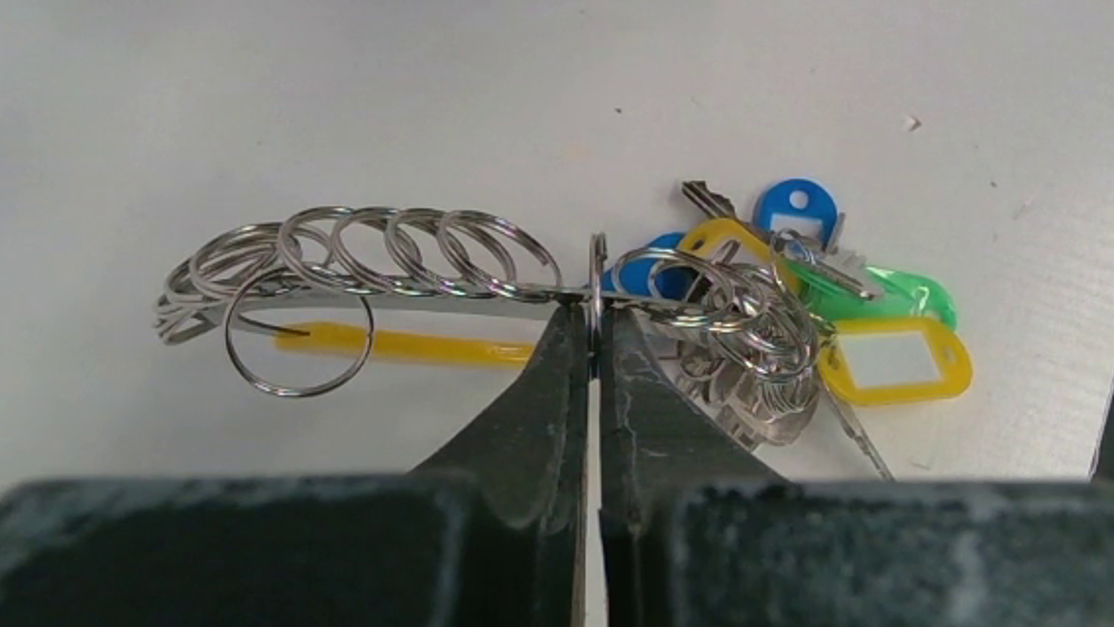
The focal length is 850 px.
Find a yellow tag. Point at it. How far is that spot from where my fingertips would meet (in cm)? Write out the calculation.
Where the fingertips would meet: at (595, 326), depth ~ 14.9 cm
Yellow tag: at (892, 358), depth ~ 22.1 cm
Ahead = object depth - fingertip depth = 22.1 - 14.9 = 7.2 cm
Right of the fingertips ~ 7.6 cm
Down from the fingertips ~ 1.7 cm
Straight-line distance = sqrt(ahead**2 + right**2 + down**2) = sqrt(7.2**2 + 7.6**2 + 1.7**2) = 10.6 cm
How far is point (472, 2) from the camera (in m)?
0.275
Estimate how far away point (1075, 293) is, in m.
0.226
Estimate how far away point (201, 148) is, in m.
0.271
